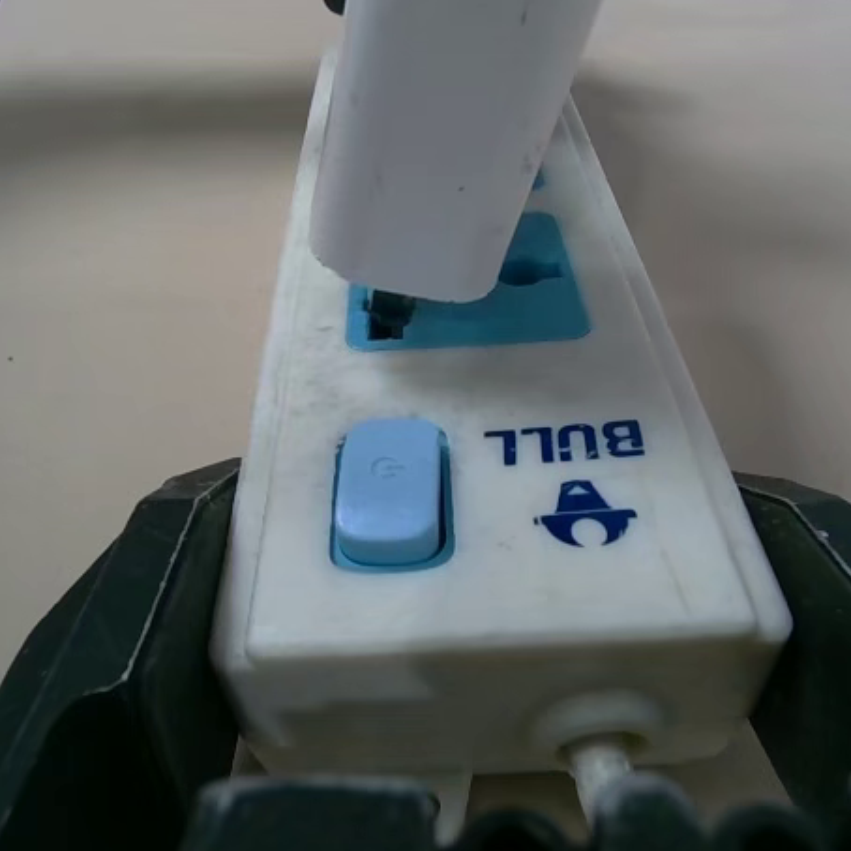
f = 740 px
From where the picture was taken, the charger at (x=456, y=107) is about 69 millimeters away.
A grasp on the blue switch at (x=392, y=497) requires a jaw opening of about 12 millimeters.
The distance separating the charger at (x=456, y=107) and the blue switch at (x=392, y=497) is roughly 38 millimeters.
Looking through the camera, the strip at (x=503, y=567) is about 72 millimeters away.
